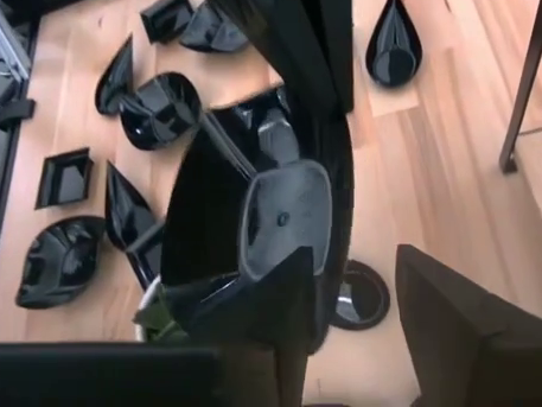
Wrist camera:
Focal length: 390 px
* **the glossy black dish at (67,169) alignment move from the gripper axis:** Left 29 cm, down 6 cm
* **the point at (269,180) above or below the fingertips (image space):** Above
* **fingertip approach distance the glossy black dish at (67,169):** 30 cm
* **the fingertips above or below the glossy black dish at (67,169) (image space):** Below
